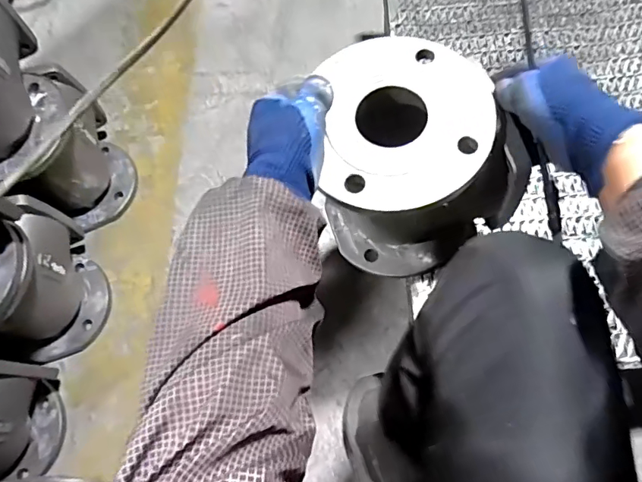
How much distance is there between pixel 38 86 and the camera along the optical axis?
71.2 cm

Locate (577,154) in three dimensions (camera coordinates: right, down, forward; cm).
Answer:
(18.8, -6.3, 32.2)

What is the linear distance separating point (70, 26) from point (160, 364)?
3.368ft

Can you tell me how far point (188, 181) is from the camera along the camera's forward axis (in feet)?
2.95

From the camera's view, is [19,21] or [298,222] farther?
[19,21]

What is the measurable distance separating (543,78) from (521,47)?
1.222 feet

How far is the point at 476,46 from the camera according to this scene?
673 millimetres

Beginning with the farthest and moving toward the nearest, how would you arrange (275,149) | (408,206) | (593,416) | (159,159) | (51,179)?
(159,159)
(51,179)
(408,206)
(275,149)
(593,416)

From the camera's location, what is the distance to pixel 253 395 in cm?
25.3

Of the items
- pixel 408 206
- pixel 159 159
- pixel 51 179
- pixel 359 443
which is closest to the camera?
pixel 408 206

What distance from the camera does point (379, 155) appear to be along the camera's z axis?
400 millimetres

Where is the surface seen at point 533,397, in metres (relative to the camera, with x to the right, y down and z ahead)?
(0.135, 0.099, 0.277)

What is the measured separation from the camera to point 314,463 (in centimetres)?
67.6

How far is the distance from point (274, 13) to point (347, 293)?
24.17 inches

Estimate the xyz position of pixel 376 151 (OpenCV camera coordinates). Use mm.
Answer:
(49, -77, 402)

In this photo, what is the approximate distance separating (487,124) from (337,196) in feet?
0.48

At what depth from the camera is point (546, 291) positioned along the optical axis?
286mm

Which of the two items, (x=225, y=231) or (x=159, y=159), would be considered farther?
(x=159, y=159)

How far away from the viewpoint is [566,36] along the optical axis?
660mm

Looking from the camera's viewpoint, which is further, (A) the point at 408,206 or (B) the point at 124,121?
(B) the point at 124,121

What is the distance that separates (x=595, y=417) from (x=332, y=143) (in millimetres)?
292

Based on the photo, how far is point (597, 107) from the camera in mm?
303

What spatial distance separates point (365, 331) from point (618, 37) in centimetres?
58.3
